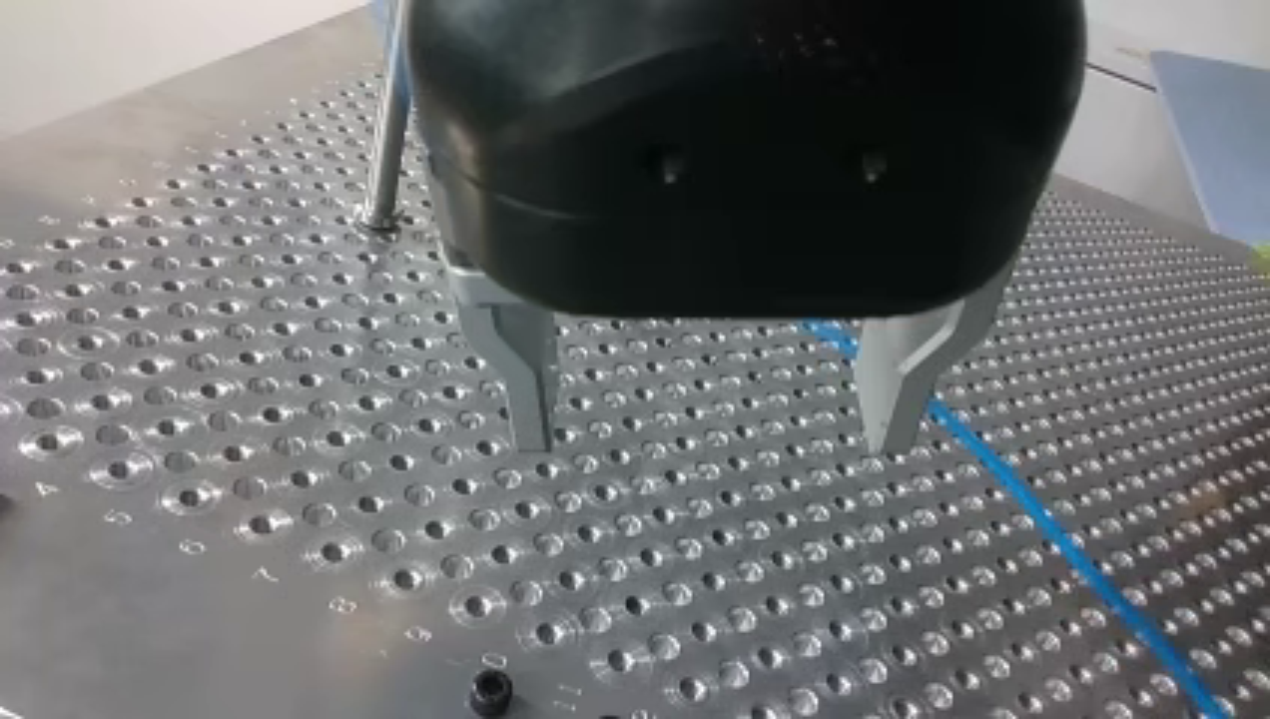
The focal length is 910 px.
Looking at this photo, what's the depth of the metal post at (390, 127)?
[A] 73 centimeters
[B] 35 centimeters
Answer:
[B] 35 centimeters
